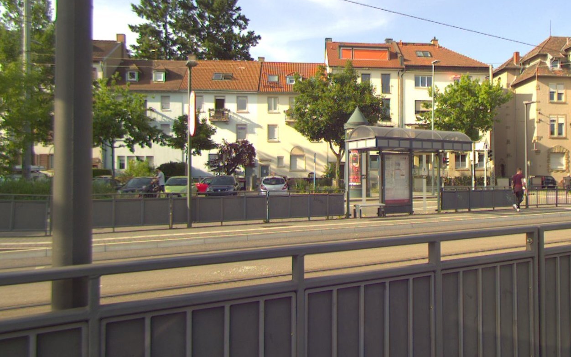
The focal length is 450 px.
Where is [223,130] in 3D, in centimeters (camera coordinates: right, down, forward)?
(-647, -491, 4886)

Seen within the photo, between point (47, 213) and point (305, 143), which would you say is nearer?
point (47, 213)

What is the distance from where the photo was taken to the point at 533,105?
47825 millimetres

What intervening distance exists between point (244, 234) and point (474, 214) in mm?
7706

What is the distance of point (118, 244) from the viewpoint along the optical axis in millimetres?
9940

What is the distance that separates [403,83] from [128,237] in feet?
140

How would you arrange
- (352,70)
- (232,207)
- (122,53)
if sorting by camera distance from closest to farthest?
(232,207) < (352,70) < (122,53)

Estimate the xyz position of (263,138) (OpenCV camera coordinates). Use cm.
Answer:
(-223, -415, 4875)

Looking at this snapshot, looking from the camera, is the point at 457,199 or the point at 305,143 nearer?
the point at 457,199

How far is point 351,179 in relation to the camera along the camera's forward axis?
26899mm

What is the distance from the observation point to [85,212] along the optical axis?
40.7 ft

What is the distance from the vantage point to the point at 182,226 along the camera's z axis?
12451 millimetres

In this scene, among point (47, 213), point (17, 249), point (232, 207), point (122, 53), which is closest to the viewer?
point (17, 249)

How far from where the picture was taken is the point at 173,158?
48.9 metres

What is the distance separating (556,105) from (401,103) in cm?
1837

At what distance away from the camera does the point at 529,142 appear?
48.9m

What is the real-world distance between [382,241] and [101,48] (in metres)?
48.3

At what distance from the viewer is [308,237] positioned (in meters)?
11.1

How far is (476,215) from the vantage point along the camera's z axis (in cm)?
1408

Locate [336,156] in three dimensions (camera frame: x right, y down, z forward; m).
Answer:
(4.54, -1.88, 39.42)

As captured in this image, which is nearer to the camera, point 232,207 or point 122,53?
point 232,207

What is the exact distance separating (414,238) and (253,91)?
132ft

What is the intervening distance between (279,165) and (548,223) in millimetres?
37316
